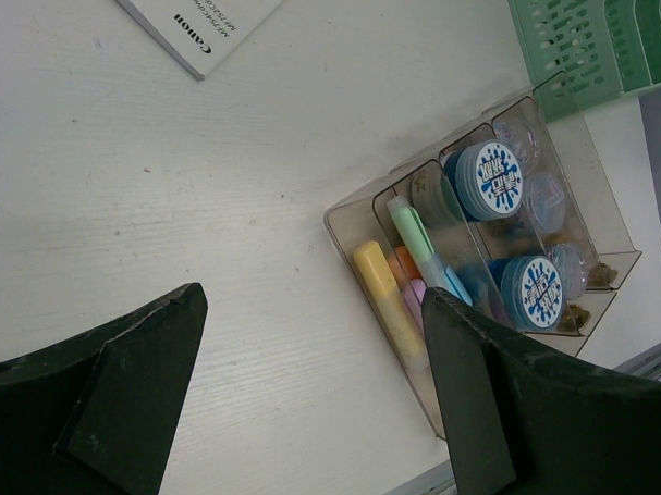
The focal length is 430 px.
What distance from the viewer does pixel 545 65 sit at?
494 millimetres

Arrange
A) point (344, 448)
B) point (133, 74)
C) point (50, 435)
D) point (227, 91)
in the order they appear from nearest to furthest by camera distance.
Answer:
point (50, 435)
point (133, 74)
point (227, 91)
point (344, 448)

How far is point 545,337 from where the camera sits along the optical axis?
0.413 metres

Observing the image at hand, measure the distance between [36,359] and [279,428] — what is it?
0.786ft

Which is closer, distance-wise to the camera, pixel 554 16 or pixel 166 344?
pixel 166 344

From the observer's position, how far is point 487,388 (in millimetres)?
90

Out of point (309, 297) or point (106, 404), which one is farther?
point (309, 297)

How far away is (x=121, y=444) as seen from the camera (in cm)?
9.2

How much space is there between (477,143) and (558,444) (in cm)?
31.5

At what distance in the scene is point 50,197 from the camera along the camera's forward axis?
0.236 meters

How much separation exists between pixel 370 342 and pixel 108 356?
27.6 cm

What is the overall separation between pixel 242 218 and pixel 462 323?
8.50 inches

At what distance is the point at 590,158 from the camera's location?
464mm

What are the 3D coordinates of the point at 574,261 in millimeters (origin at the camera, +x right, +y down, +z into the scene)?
(243, 14, 424)

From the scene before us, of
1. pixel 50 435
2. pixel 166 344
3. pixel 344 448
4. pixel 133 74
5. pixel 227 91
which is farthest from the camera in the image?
pixel 344 448

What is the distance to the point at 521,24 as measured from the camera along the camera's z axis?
499mm

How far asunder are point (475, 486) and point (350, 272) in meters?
0.247

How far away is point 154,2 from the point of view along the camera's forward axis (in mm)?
270

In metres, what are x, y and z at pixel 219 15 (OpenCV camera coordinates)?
(-0.079, -0.164, 0.299)

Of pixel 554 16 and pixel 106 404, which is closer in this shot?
pixel 106 404

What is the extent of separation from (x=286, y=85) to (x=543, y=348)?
0.287 metres

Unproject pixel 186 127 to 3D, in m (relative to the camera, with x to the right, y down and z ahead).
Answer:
(-0.095, -0.079, 0.281)

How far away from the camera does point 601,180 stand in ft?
1.533
